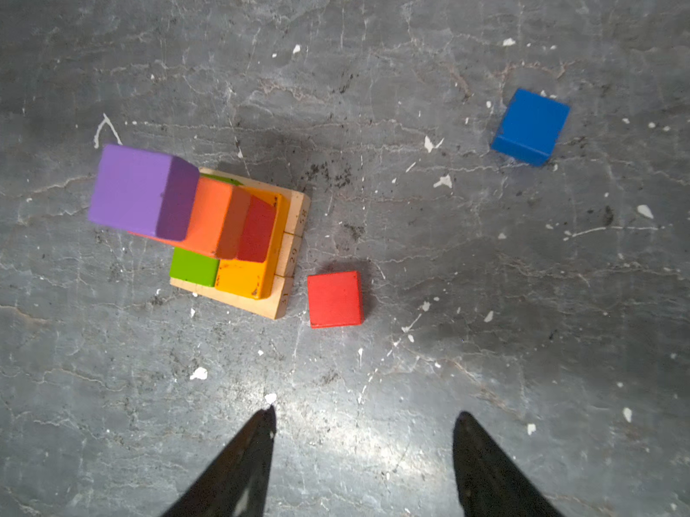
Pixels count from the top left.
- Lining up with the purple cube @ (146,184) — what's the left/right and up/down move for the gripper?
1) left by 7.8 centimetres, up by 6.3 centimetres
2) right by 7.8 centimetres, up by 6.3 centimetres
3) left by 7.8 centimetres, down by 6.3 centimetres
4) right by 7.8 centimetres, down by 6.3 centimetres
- 1
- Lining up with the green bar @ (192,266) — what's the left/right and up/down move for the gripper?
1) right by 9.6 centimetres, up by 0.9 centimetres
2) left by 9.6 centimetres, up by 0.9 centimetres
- 2
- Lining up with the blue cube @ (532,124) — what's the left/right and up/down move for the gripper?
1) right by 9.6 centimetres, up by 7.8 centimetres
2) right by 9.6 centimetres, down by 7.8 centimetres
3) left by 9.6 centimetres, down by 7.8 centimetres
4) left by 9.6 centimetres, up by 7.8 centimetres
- 1
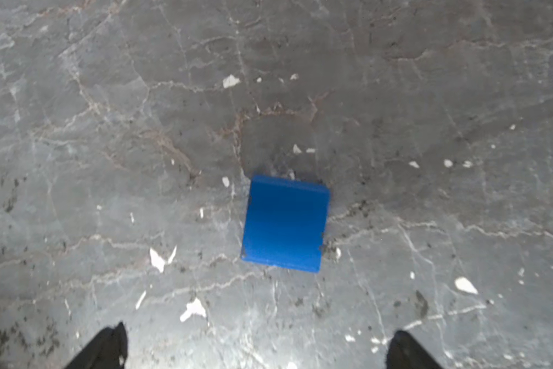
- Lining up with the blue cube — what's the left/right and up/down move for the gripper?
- Right by 1.3 centimetres, up by 0.3 centimetres.
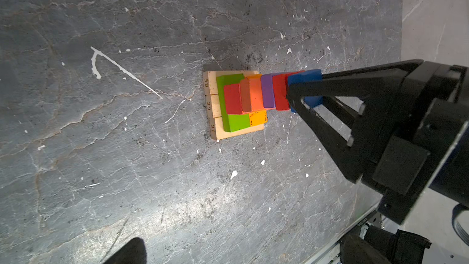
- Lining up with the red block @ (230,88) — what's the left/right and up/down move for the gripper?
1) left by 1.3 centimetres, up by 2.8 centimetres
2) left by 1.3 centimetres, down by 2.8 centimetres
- 1
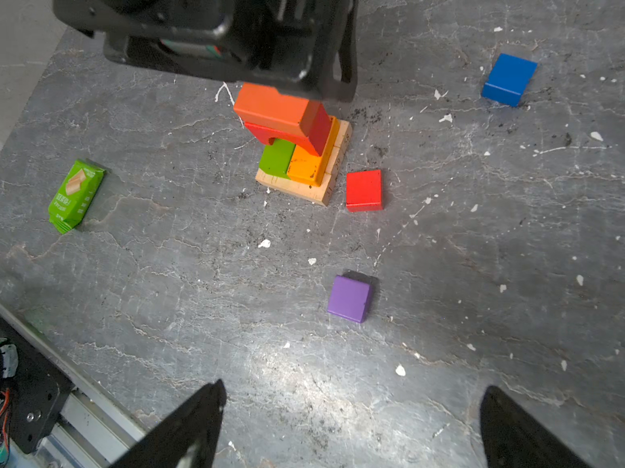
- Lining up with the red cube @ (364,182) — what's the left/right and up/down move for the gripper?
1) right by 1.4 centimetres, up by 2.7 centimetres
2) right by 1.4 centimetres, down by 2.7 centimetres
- 1
